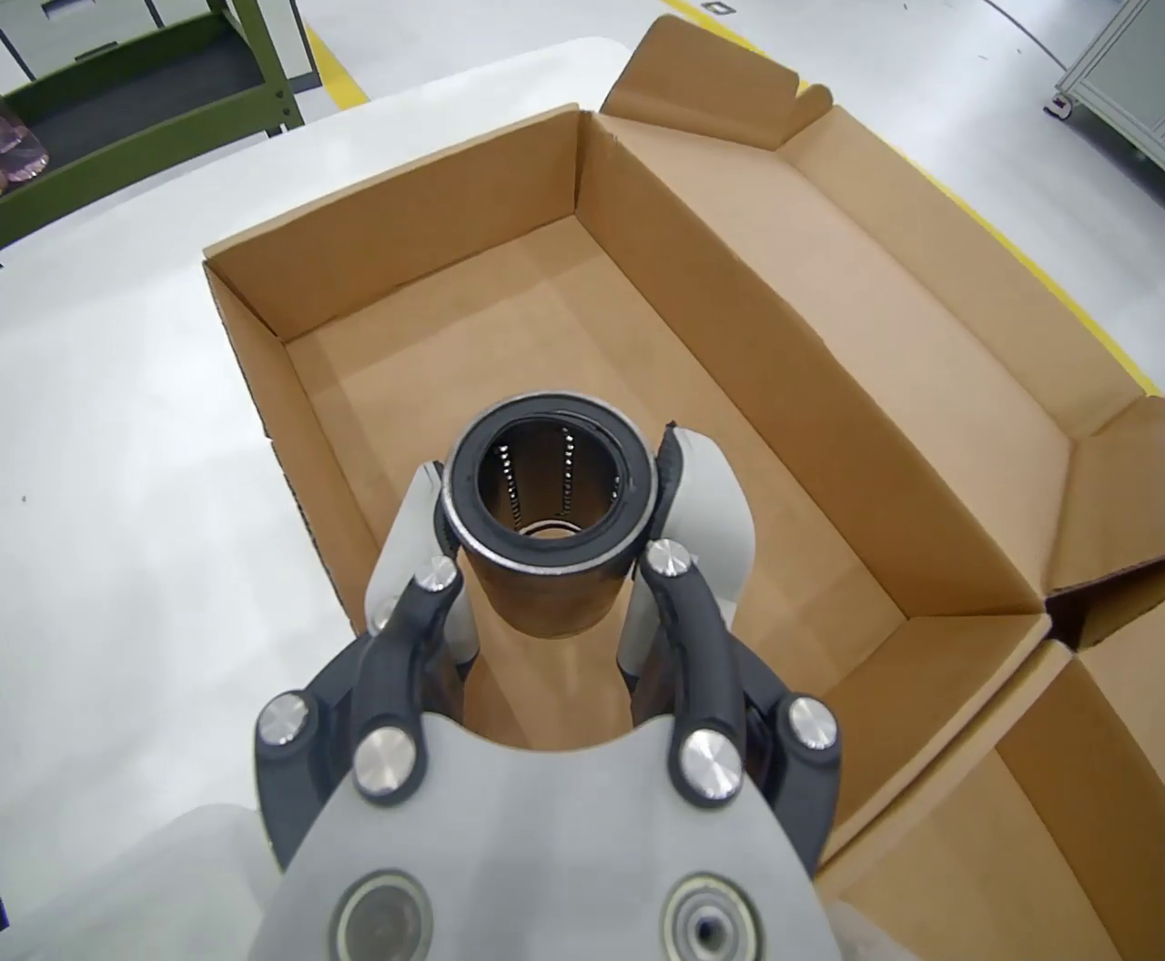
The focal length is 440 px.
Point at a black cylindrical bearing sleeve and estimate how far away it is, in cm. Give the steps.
Position in the image: (546, 556)
Endpoints: (468, 556), (654, 459)
Apparent size = sqrt((654 - 468)**2 + (556 - 459)**2) = 210 px
True size ~ 5.1 cm
Distance = focal length * true size / apparent size = 440 * 5.1 / 210 = 10.7 cm
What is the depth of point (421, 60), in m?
1.496
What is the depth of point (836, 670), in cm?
19.2
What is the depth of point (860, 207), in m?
0.309
